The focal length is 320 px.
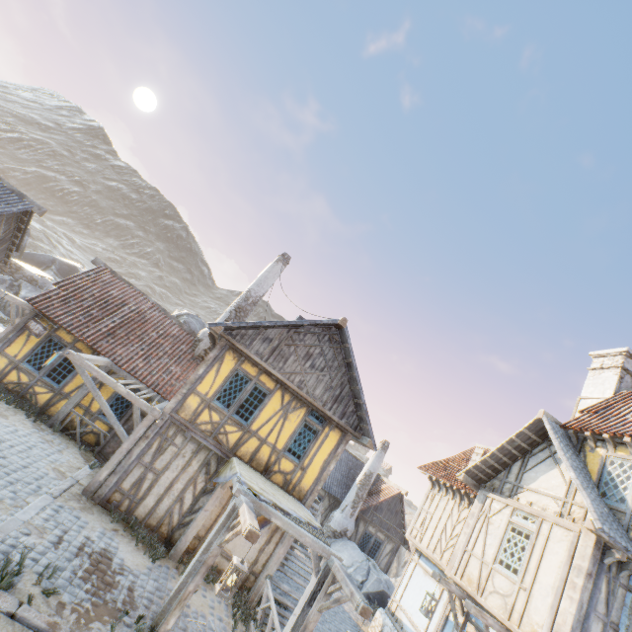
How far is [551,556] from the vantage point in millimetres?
8352

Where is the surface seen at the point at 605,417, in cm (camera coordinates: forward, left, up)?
(1030, -945, -330)

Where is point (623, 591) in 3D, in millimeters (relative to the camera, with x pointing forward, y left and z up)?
(7609, -7407, -6623)

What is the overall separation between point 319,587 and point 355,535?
16.4m

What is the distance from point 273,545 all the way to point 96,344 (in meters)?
9.77

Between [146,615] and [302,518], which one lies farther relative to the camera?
[302,518]

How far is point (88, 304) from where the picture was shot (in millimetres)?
13164

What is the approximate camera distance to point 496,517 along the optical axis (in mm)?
10375

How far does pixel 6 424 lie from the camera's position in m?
9.73

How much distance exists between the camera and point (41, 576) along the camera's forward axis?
19.6 feet

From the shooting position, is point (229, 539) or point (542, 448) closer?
point (229, 539)

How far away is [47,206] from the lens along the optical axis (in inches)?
2997

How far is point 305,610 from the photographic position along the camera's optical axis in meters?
7.38

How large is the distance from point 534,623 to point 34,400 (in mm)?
16761

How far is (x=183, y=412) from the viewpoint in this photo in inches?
401

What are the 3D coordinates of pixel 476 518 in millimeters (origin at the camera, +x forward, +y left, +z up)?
(10922, -5546, -7014)

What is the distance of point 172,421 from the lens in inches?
396

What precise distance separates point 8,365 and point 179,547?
907 centimetres

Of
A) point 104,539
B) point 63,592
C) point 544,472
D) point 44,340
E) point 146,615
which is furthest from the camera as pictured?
point 44,340

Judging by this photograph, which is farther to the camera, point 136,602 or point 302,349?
point 302,349

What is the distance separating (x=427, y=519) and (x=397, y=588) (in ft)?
10.5

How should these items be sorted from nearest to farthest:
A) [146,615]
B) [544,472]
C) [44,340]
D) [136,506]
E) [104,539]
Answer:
[146,615], [104,539], [136,506], [544,472], [44,340]

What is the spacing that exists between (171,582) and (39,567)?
3340 mm
